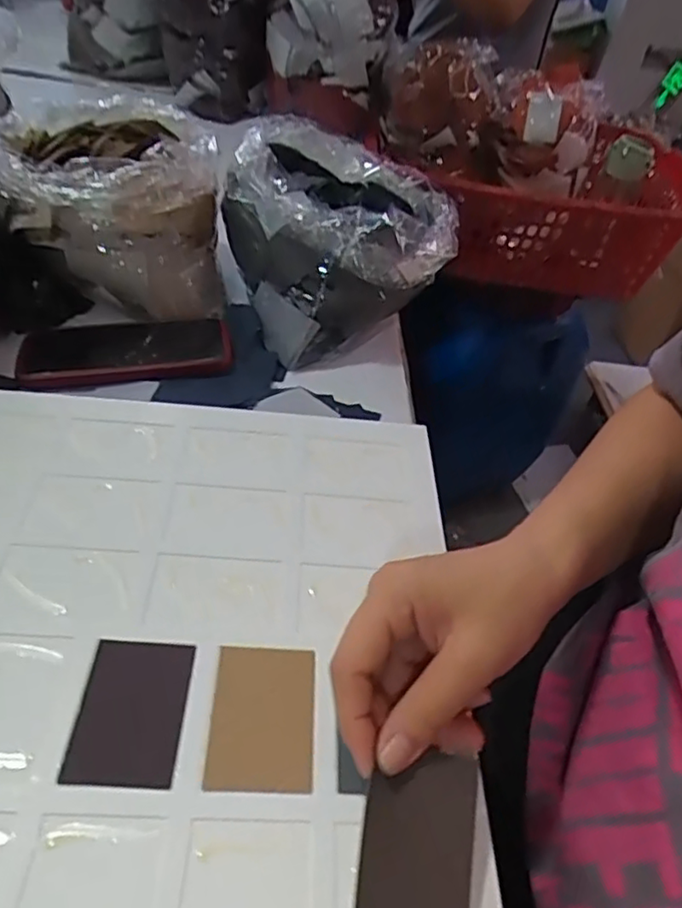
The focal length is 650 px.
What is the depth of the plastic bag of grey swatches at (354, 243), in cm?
62.6
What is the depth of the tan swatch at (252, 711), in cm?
30.8
